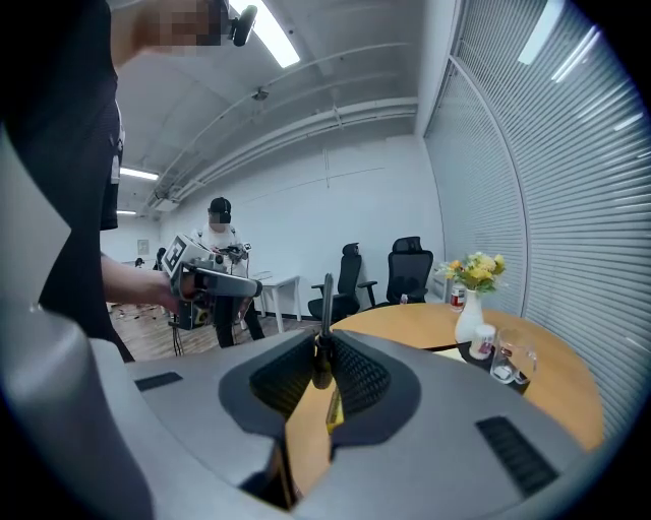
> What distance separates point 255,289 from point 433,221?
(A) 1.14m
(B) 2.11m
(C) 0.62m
(B) 2.11m
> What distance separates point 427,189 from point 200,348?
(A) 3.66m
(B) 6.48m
(A) 3.66m
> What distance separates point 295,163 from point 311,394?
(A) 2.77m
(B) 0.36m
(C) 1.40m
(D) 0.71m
(A) 2.77m
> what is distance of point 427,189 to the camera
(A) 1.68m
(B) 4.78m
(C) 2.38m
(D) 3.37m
(A) 1.68m
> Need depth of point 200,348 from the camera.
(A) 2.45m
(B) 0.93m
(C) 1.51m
(C) 1.51m
